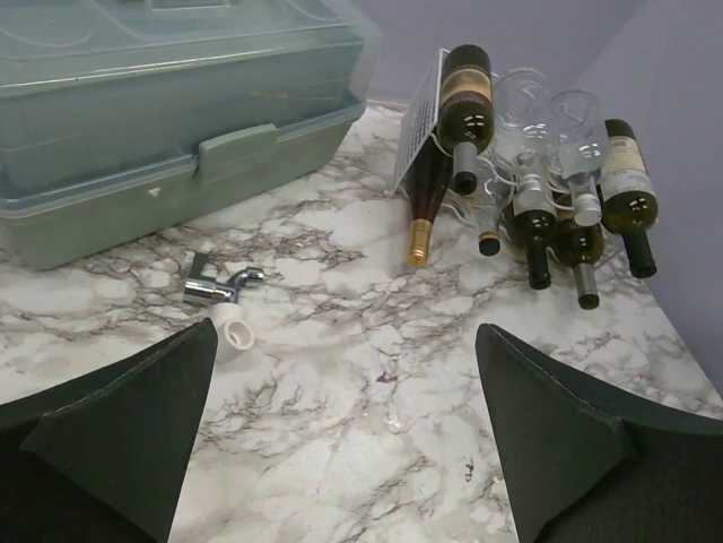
In this picture, how far from the camera is the point at (41, 153)?
A: 0.332 m B: 0.768 m C: 1.168 m D: 0.505 m
Answer: A
Find which of the point at (70, 143) and the point at (339, 397) lies farther from the camera.
A: the point at (339, 397) B: the point at (70, 143)
Answer: A
Which one's further back, the point at (41, 128) or the point at (513, 91)?
A: the point at (41, 128) B: the point at (513, 91)
Answer: B
